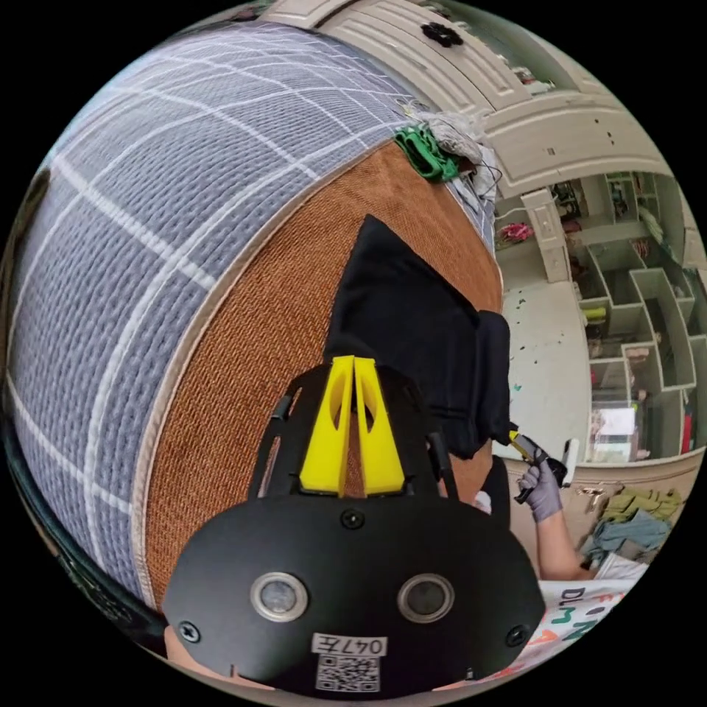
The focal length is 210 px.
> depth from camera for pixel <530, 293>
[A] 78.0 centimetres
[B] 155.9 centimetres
[B] 155.9 centimetres
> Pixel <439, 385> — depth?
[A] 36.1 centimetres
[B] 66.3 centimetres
[A] 36.1 centimetres
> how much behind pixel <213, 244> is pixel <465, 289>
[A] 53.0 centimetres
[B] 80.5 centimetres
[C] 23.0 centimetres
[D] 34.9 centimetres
[D] 34.9 centimetres
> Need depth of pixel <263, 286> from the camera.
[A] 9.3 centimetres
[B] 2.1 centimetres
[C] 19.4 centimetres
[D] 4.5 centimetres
[C] 19.4 centimetres
